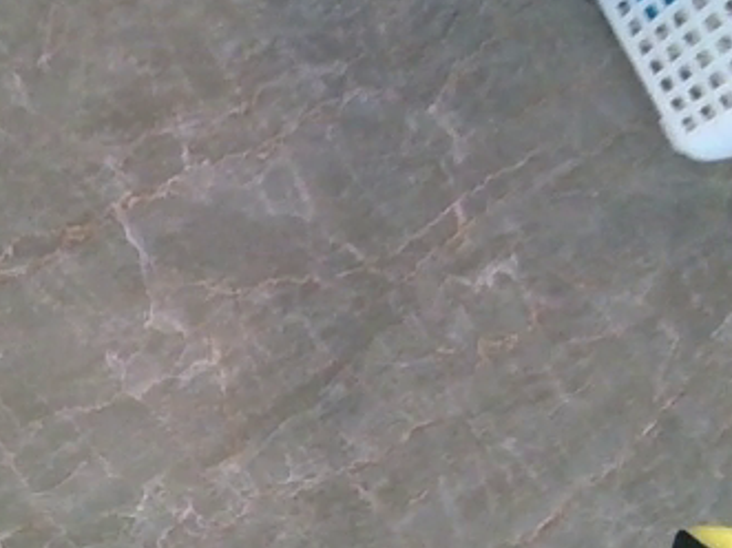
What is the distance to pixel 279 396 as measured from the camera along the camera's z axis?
30.0 cm

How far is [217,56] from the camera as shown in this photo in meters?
0.33

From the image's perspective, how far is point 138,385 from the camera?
0.915 feet

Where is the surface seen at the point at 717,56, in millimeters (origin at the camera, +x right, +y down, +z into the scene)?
(148, -92, 375)

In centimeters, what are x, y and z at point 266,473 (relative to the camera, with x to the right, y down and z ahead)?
(-3.3, 6.6, 29.0)

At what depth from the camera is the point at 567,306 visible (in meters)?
0.37

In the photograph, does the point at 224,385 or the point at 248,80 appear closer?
the point at 224,385

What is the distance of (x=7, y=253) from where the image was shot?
27.1 centimetres

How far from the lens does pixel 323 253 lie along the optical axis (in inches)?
12.80

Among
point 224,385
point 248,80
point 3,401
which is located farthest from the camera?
point 248,80

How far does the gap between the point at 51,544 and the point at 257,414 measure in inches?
3.05

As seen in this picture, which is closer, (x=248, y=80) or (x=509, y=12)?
(x=248, y=80)

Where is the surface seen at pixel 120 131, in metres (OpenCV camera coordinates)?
(-0.087, -0.051, 0.302)

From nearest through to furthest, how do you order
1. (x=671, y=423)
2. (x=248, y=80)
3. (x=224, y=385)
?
(x=224, y=385), (x=248, y=80), (x=671, y=423)

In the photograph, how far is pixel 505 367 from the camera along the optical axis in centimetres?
34.7

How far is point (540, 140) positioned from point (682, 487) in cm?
15.9

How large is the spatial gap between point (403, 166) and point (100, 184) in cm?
12.3

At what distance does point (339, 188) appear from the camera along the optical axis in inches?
13.26

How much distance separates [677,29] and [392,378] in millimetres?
203

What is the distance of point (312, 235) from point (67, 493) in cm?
12.6

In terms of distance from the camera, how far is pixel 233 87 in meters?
0.33

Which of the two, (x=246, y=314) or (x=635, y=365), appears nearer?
(x=246, y=314)
